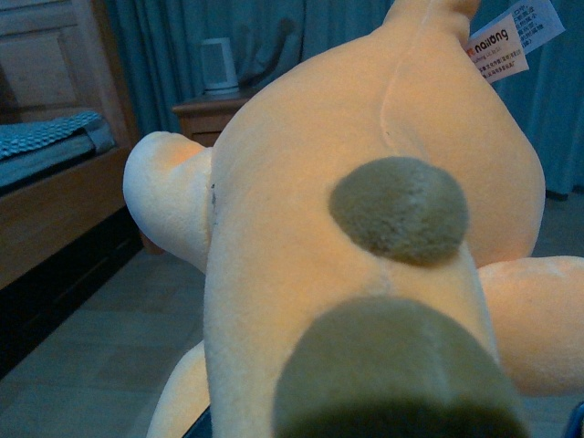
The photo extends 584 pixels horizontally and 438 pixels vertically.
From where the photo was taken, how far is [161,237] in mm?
130

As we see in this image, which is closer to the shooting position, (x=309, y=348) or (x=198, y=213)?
(x=309, y=348)

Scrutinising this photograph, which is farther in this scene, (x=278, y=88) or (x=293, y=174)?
(x=278, y=88)

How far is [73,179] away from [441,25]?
1.00 metres

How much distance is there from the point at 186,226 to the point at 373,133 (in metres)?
0.07

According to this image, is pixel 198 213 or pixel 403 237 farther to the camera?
pixel 198 213

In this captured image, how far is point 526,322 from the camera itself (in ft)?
0.31

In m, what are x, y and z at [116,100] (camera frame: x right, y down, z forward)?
(-0.496, -0.346, 1.018)

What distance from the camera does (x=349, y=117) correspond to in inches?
3.39

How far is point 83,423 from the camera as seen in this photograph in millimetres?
733

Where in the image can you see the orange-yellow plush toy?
[301, 229]

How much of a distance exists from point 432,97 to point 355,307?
7.6cm

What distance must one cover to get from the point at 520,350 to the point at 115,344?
38.09 inches

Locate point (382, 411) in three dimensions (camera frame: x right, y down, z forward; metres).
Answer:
(0.013, 0.027, 0.051)

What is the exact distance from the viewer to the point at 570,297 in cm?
9.5

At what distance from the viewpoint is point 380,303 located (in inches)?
2.43

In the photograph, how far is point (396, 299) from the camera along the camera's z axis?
62 mm

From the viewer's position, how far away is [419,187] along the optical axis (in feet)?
0.22
